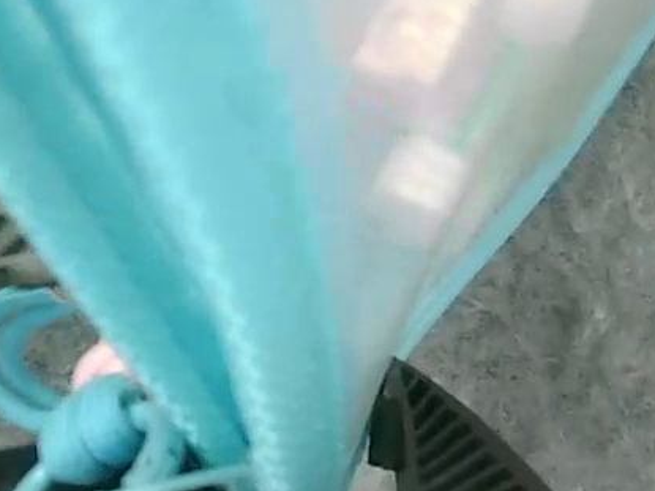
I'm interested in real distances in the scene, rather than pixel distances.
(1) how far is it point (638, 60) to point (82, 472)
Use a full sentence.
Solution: The Euclidean distance from point (638, 60) to point (82, 472) measures 200 mm.
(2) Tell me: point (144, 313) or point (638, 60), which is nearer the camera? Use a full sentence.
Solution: In the depth comparison of point (144, 313) and point (638, 60), the closer one is point (144, 313).
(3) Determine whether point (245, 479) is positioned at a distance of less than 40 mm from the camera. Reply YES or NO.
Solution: NO
